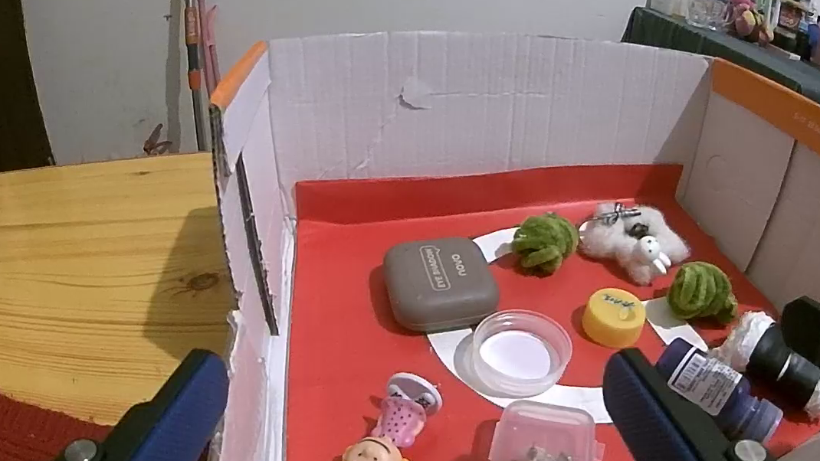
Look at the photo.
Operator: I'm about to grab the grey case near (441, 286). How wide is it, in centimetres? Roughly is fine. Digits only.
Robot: 5
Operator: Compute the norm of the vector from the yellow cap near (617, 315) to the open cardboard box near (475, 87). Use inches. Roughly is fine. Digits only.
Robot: 6
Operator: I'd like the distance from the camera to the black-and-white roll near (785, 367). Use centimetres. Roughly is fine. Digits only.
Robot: 15
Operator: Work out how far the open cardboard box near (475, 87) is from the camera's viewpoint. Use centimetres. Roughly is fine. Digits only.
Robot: 25
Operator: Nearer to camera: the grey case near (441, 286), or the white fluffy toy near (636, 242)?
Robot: grey case
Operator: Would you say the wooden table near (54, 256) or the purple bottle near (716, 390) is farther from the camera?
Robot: wooden table
